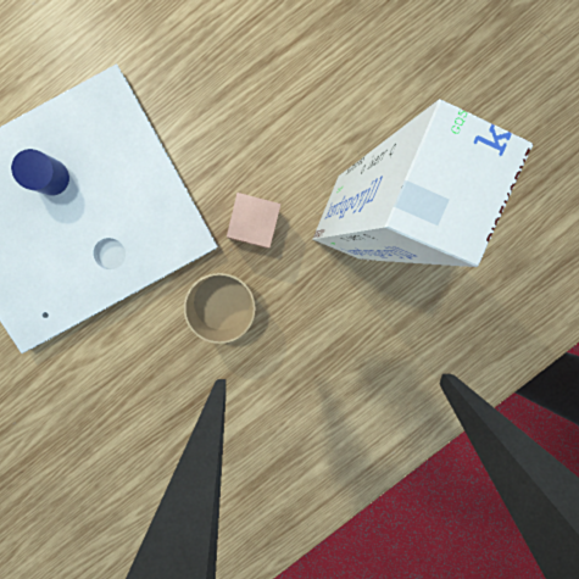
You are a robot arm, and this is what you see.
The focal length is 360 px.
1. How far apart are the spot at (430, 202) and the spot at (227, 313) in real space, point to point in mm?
196
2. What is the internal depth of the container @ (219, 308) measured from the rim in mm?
33
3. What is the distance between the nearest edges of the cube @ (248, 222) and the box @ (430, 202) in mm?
37
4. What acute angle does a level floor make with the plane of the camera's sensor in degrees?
10
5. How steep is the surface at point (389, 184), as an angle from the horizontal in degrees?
90
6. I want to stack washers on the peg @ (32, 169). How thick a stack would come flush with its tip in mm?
26
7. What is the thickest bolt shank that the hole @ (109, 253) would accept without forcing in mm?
26
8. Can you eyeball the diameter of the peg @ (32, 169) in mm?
29
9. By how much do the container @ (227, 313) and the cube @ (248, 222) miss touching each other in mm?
28
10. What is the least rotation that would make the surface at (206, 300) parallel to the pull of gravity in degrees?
90
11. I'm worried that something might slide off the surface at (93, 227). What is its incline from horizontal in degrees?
0
